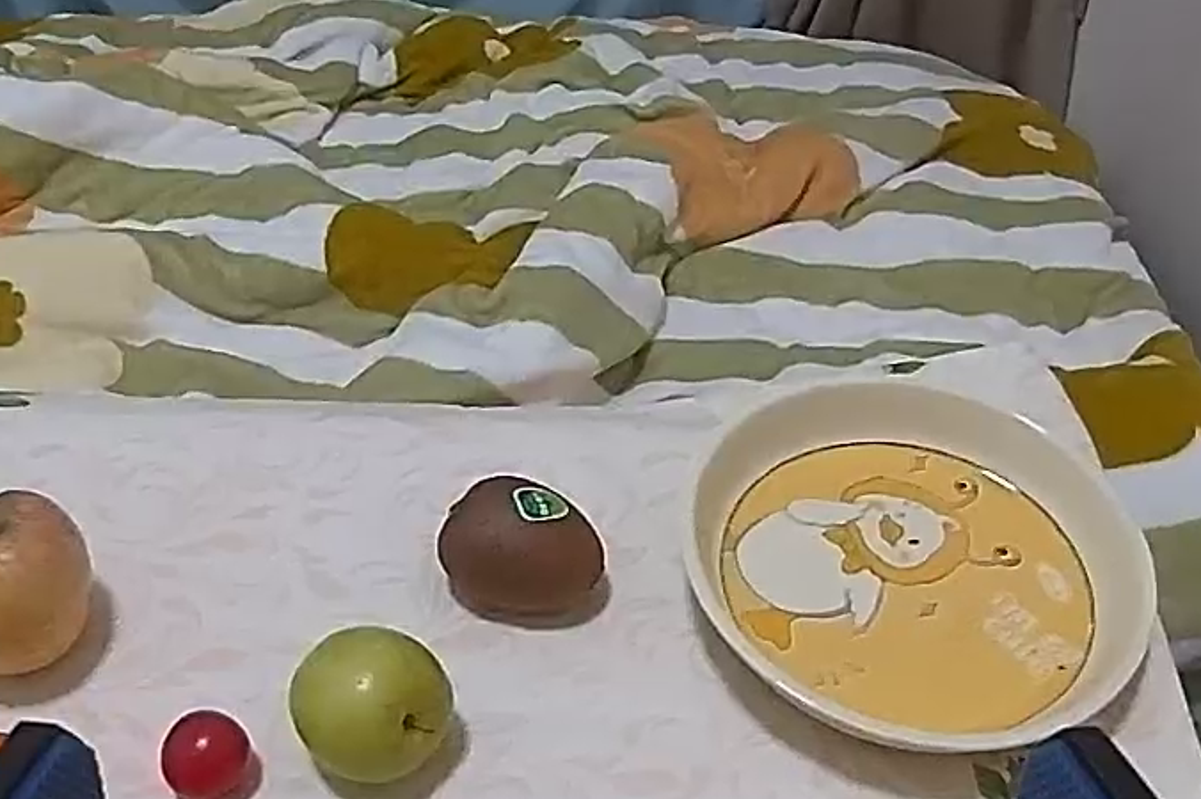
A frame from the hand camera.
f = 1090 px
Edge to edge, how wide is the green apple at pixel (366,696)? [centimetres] about 5.4 cm
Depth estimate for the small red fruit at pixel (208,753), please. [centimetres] about 35.0 cm
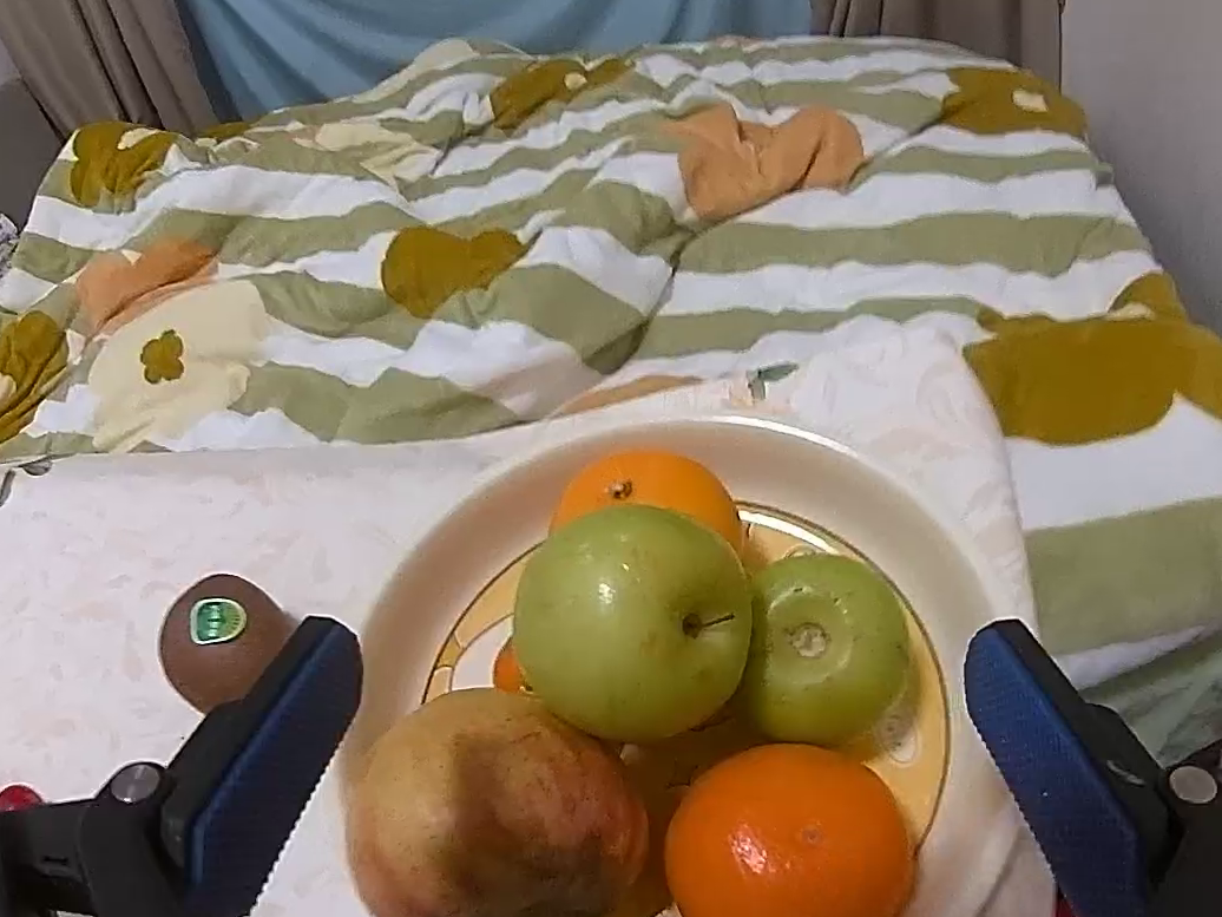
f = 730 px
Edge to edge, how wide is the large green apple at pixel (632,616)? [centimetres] about 5.1 cm
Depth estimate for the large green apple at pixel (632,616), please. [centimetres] about 14.2 cm
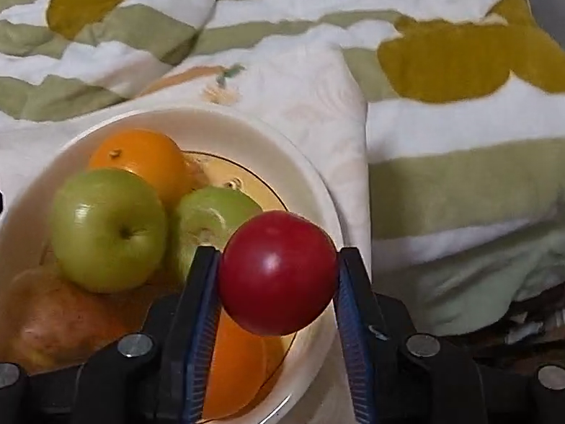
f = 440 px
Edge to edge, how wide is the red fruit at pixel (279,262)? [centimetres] about 3.0 cm
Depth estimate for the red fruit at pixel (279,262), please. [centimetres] about 10.5 cm
